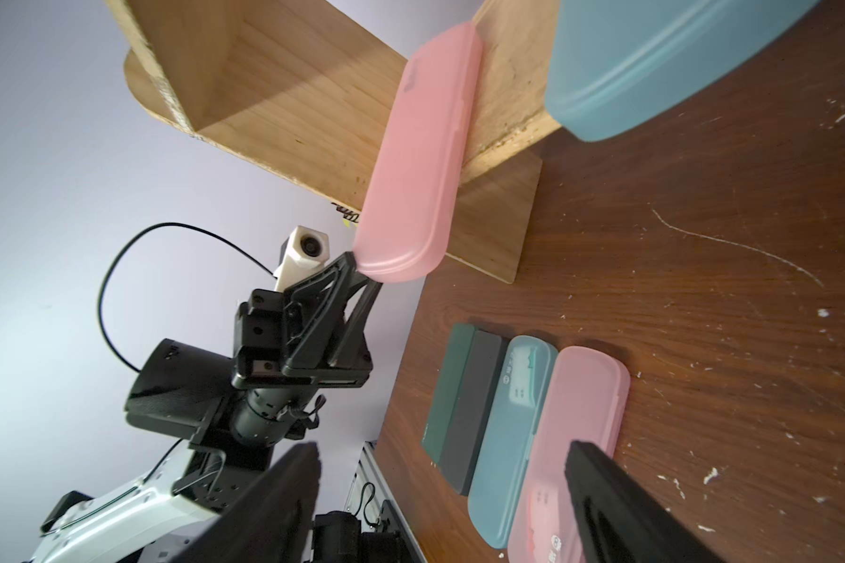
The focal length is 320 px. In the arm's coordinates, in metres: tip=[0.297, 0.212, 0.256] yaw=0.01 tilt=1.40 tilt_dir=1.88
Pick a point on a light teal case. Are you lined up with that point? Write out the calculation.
Light teal case: at (520, 394)
Where the gripper would land if lowered vertically: (793, 532)
Offset right in the image ≈ -0.170 m
Offset up in the image ≈ 0.145 m
Image right, in the arm's axes = (cos(yaw), sin(yaw)) = (cos(0.01), sin(0.01)) = (1.000, 0.010)
Image up, in the arm's axes = (-sin(yaw), cos(yaw)) = (-0.010, 1.000)
Move = offset right * image right + offset up * image up = -0.170 * (1.000, 0.010) + 0.145 * (-0.010, 1.000) = (-0.171, 0.143) m
Target = tip + move = (0.297, 0.212) + (-0.171, 0.143) = (0.126, 0.355) m
Length of the move = sqrt((-0.171)^2 + 0.143^2) = 0.223 m
Lined up (within 0.02 m)? 0.223 >= 0.02, so no
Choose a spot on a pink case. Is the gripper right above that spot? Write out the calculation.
Pink case: at (410, 200)
Where the gripper would land if lowered vertically: (793, 532)
Offset right in the image ≈ -0.019 m
Offset up in the image ≈ 0.155 m
Image right, in the arm's axes = (cos(yaw), sin(yaw)) = (cos(0.01), sin(0.01)) = (1.000, 0.010)
Image up, in the arm's axes = (-sin(yaw), cos(yaw)) = (-0.010, 1.000)
Move = offset right * image right + offset up * image up = -0.019 * (1.000, 0.010) + 0.155 * (-0.010, 1.000) = (-0.021, 0.155) m
Target = tip + move = (0.297, 0.212) + (-0.021, 0.155) = (0.276, 0.367) m
Length of the move = sqrt((-0.021)^2 + 0.155^2) = 0.156 m
Lined up (within 0.02 m)? 0.156 >= 0.02, so no
